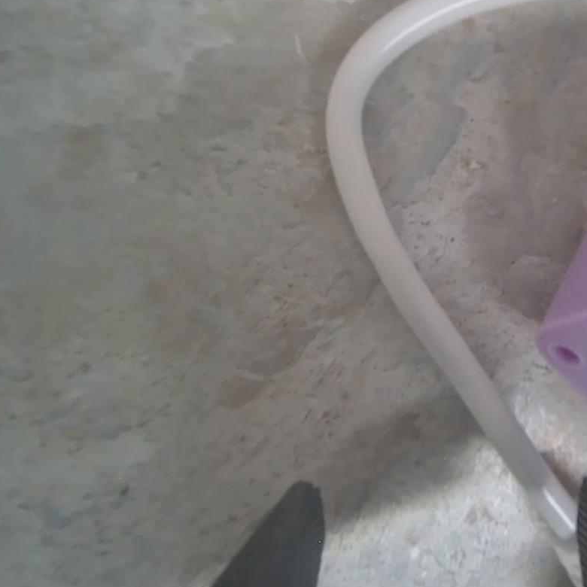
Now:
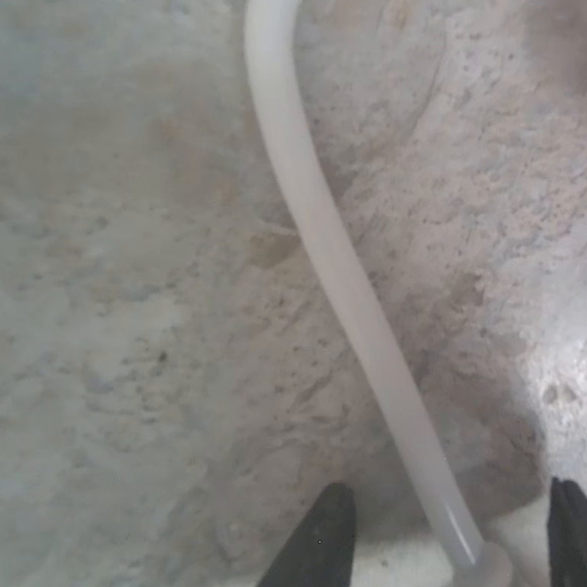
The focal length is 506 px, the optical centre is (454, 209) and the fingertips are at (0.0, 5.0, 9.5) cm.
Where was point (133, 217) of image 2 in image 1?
[115, 363]
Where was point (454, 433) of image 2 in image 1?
[387, 554]
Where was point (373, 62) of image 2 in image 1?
[342, 240]
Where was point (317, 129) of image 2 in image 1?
[290, 291]
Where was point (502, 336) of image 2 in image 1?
[433, 466]
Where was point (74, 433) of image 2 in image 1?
[24, 568]
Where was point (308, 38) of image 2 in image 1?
[290, 218]
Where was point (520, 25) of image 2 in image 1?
[461, 216]
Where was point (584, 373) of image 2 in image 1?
[500, 497]
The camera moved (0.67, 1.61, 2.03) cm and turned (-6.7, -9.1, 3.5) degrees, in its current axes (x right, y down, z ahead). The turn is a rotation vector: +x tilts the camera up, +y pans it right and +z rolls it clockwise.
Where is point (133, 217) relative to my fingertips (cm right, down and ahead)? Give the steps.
Same point in image 1: (115, 363)
Lens distortion: small
With the camera's turn undone = (115, 363) rotated by (6.7, 9.1, -3.5) degrees = (235, 306)
Shift in x = 235 − 133 = 102 px
Pixels from centre = 235 − 454 = -219 px
Depth = (focal length × move right − pixels from centre × move ahead) ÷ shift = (506 × 0.67 − (-219) × 2.03) ÷ 102 = (339.02 − (-444.57)) ÷ 102 = 783.59 ÷ 102 = 7.7 cm
Right of the camera = (x − centre x) × depth ÷ focal length = (133 − 454) × 7.7 ÷ 506 = -4.9 cm
Down from the camera = (y − centre y) × depth ÷ focal length = (217 − 209) × 7.7 ÷ 506 = 0.1 cm
Offset = (right, down, depth) − fingertips = (-4.9, 0.1, 7.7) − (0.0, 5.0, 9.5) = (-4.9, -4.9, -1.8) cm
Between the fingers? no
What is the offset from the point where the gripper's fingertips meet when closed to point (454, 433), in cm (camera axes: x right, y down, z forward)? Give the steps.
Same point in image 1: (387, 554)
Lens distortion: small, but non-square pixels can throw off triangulation
Estimated depth ≈ 9.2 cm
Right of the camera ≈ 0.0 cm
Down from the camera ≈ 3.8 cm
Offset = (right, down, depth) − fingertips = (0.0, 3.8, 9.2) − (0.0, 5.0, 9.5) = (0.0, -1.2, -0.3) cm
Between the fingers? maybe
